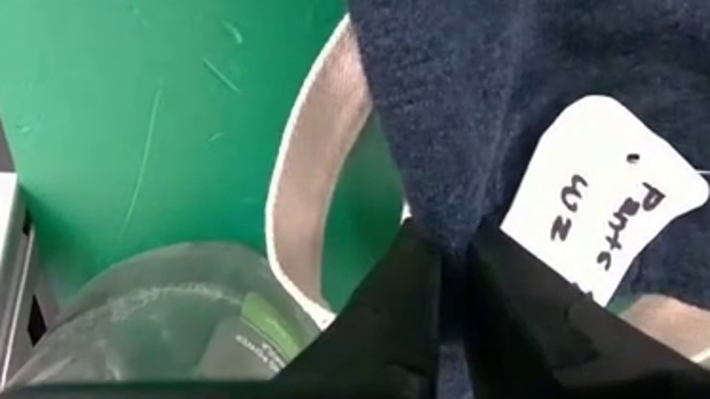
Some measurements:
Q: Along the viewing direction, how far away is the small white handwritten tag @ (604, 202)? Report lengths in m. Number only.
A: 0.136
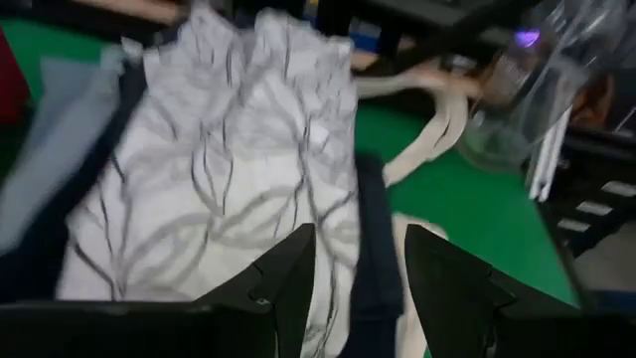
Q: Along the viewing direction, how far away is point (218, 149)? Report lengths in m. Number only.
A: 0.172
